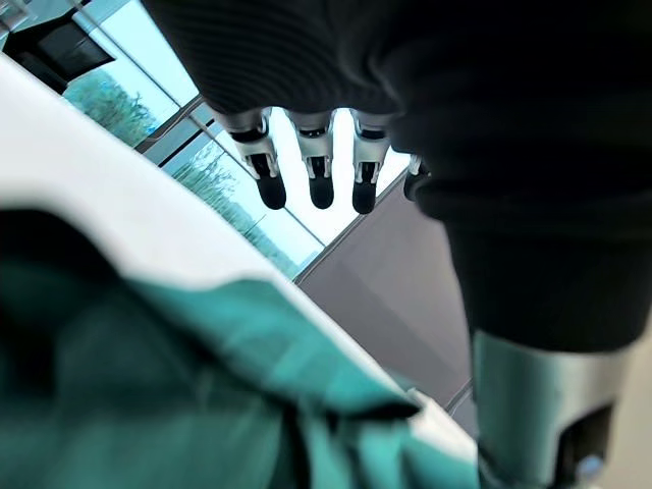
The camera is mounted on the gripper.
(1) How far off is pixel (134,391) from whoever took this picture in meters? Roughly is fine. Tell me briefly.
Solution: Roughly 0.10 m.
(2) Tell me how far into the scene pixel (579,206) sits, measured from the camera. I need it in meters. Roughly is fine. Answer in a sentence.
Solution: It's roughly 0.05 m from the lens.
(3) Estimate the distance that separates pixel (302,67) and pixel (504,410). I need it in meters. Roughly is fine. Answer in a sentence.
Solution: I get 0.09 m.
